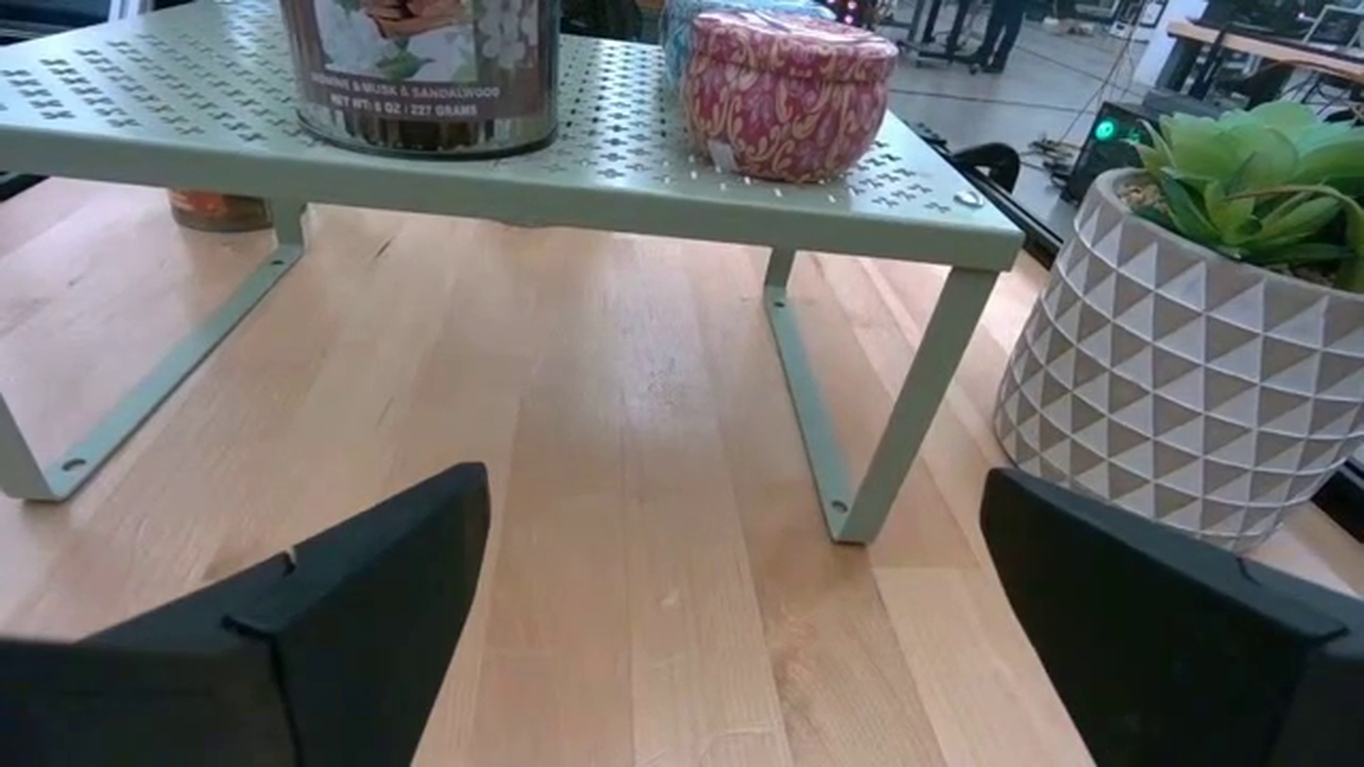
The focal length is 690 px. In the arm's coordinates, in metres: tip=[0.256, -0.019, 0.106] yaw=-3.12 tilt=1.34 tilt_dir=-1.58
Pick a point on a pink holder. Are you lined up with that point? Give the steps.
Pink holder: at (789, 73)
Spot straight below the gripper: below the picture
Offset right in the picture ≈ 0.014 m
Offset up in the picture ≈ 0.120 m
Picture right, in the arm's axes = (cos(yaw), sin(yaw)) = (cos(-3.12), sin(-3.12)) = (-1.000, -0.022)
Picture up, in the arm's axes = (-sin(yaw), cos(yaw)) = (0.022, -1.000)
Move = offset right * picture right + offset up * picture up = 0.014 * (-1.000, -0.022) + 0.120 * (0.022, -1.000) = (-0.011, -0.120) m
New position = tip + move = (0.256, -0.019) + (-0.011, -0.120) = (0.245, -0.139) m
Length of the move = sqrt((-0.011)^2 + (-0.120)^2) = 0.121 m
Lined up (within 0.02 m)? 0.121 >= 0.02, so no
